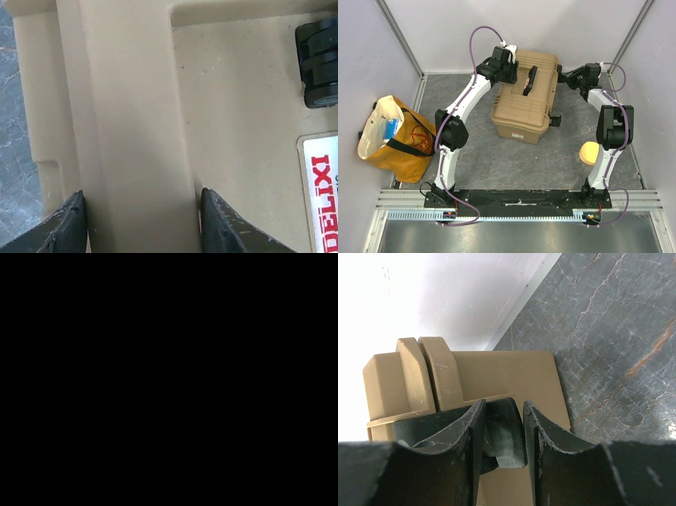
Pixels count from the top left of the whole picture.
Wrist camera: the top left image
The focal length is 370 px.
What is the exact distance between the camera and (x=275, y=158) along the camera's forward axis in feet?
0.54

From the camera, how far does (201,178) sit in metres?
0.15

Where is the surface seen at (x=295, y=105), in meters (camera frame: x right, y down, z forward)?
(0.056, -0.009, 0.170)

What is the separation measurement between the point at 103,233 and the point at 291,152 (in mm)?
90

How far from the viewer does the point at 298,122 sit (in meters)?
0.17

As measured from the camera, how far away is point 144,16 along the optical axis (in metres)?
0.14

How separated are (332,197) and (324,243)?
22mm

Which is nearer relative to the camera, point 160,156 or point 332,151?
point 160,156

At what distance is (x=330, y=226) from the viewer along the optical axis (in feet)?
0.56

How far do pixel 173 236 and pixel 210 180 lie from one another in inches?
1.26

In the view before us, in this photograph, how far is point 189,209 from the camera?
5.42 inches

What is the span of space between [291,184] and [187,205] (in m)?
0.06

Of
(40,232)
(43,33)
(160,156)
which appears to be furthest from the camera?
(43,33)

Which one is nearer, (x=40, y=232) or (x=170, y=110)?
(x=40, y=232)

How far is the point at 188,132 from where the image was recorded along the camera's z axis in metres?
0.15

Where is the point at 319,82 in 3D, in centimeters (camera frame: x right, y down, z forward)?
(6.4, -1.8, 16.4)

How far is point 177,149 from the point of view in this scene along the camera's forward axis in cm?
13.8

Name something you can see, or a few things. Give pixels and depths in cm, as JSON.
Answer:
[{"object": "lid", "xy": [126, 67], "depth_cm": 13.7}]
